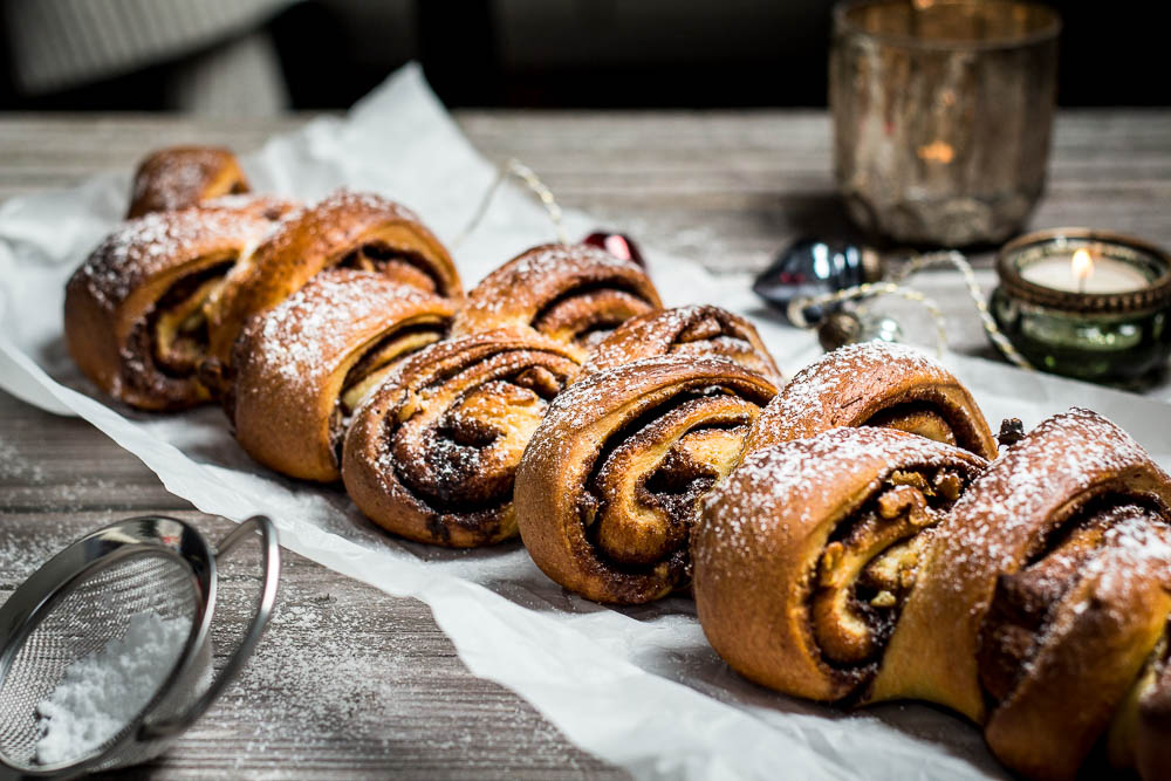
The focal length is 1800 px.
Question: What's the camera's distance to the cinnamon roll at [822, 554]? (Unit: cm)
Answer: about 46.9 centimetres

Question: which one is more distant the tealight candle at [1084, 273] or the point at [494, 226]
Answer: the point at [494, 226]

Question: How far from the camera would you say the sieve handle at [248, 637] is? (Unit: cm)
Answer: about 45.4 centimetres

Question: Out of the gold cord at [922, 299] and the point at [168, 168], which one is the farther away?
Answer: the point at [168, 168]

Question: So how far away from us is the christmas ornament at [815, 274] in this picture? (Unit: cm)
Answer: about 69.9 centimetres

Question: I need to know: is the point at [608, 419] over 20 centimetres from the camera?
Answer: yes

